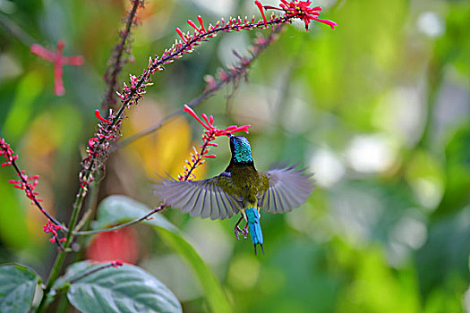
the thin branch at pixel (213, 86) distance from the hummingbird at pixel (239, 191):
0.11 m
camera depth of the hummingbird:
0.66 m
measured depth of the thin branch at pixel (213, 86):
0.71 m
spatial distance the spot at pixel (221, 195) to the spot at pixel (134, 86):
0.14 m
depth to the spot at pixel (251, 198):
0.66 m
